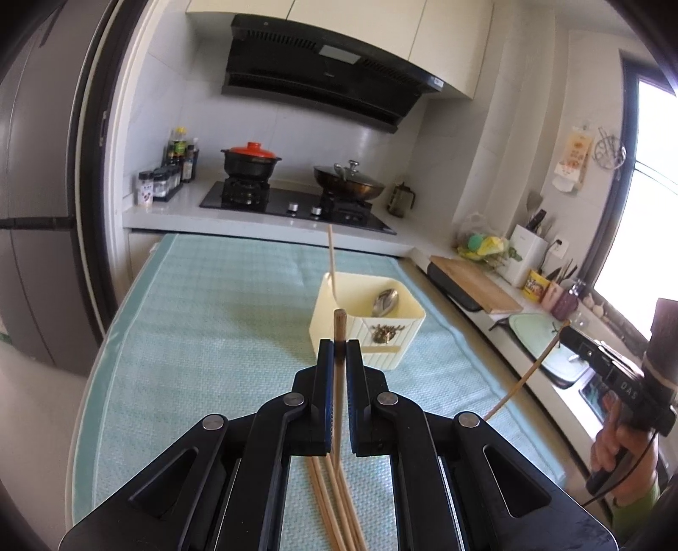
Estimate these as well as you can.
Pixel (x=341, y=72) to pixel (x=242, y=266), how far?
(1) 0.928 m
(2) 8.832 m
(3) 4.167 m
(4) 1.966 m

1

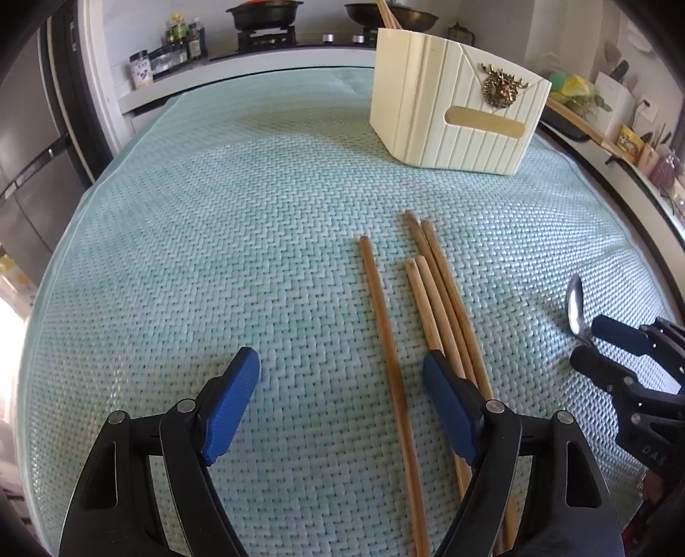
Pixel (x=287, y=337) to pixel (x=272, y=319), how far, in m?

0.013 m

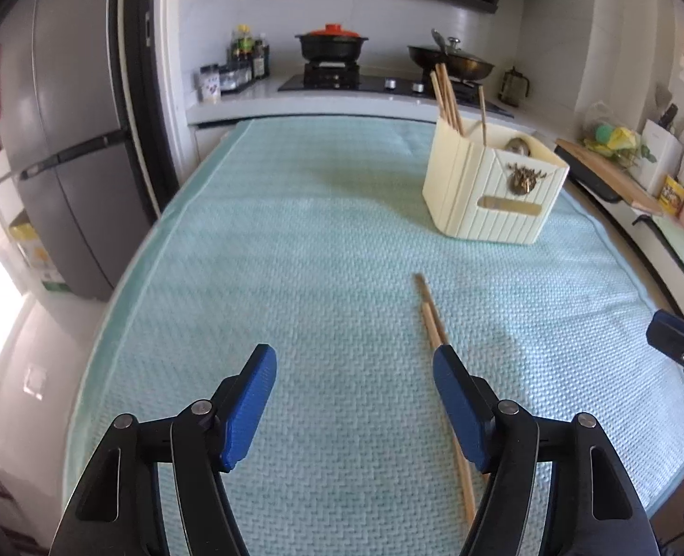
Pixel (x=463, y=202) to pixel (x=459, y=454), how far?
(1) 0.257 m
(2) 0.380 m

1

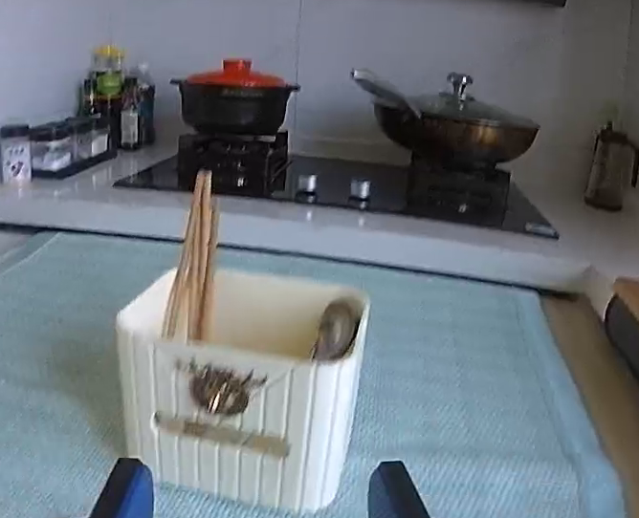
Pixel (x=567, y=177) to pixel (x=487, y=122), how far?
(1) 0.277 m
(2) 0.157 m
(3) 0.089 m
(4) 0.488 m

4

